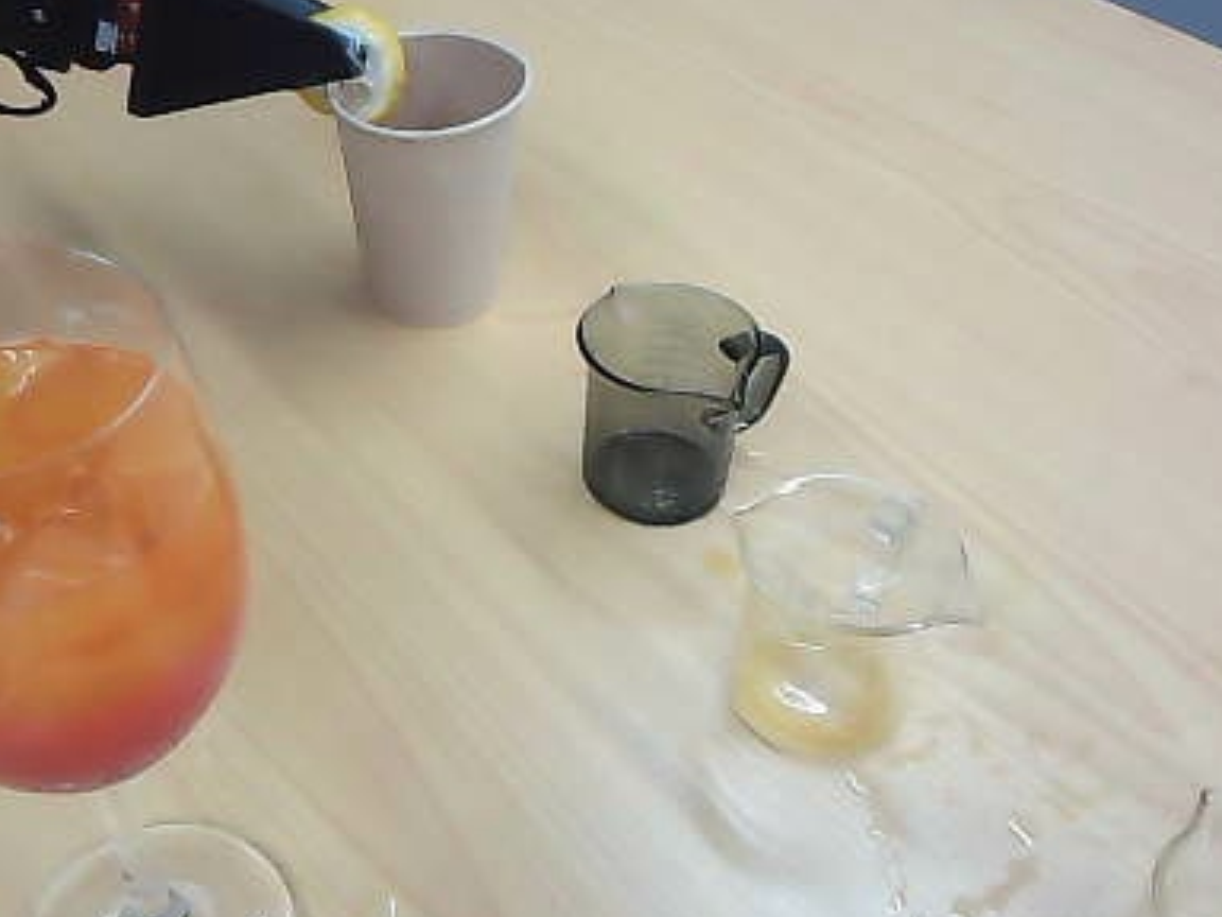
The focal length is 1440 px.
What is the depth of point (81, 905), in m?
0.39
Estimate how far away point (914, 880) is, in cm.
38.8
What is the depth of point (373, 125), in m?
0.55
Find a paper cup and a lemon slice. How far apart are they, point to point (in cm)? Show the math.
Paper cup: pixel (431, 167), depth ≈ 50.7 cm
Lemon slice: pixel (373, 93), depth ≈ 54.3 cm
Difference in the image plane ≈ 4.1 cm
Depth difference = 54.3 - 50.7 = 3.6 cm
Total distance = √(difference in the image plane² + depth difference²) = √(4.1² + 3.6²) = 5.5 cm
